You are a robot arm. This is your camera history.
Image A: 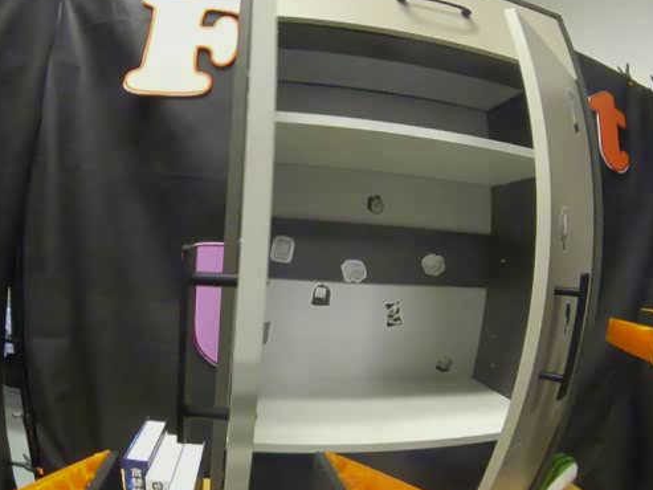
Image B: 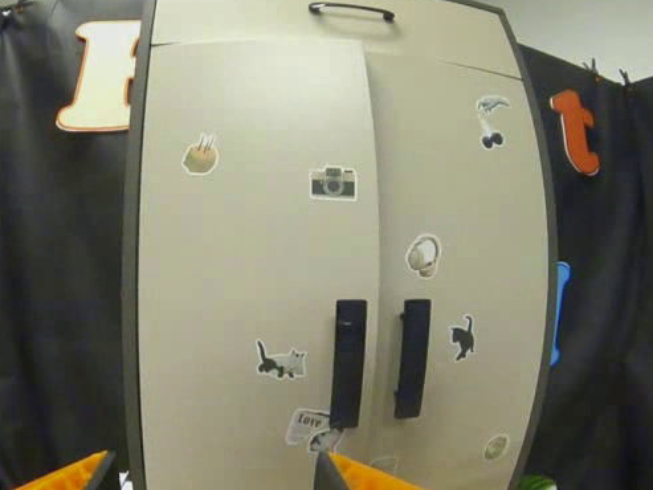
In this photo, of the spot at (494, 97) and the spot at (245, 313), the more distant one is the spot at (494, 97).
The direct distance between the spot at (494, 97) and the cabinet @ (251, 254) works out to 14.5 inches.
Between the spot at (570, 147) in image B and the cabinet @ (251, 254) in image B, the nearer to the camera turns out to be the cabinet @ (251, 254) in image B.
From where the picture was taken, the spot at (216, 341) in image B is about 14.3 inches away.
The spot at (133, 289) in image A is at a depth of 28.1 inches.
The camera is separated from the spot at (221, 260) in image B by 14.5 inches.
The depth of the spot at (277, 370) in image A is 28.6 inches.
